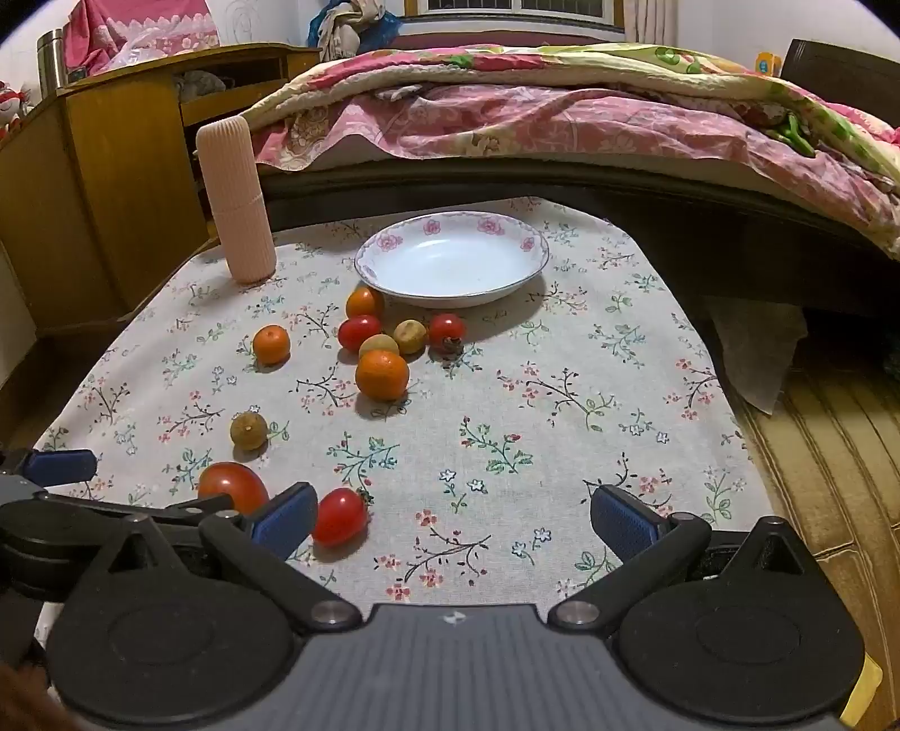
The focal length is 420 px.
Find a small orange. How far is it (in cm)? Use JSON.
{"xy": [382, 374], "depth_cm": 27.0}
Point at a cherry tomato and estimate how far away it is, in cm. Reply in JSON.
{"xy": [342, 511], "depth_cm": 20.5}
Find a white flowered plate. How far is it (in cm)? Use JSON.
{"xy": [451, 260], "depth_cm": 41.5}
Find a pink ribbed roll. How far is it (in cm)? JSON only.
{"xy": [223, 143], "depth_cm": 31.1}
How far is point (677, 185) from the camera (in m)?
0.456
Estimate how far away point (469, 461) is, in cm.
25.0
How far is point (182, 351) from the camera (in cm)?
33.9
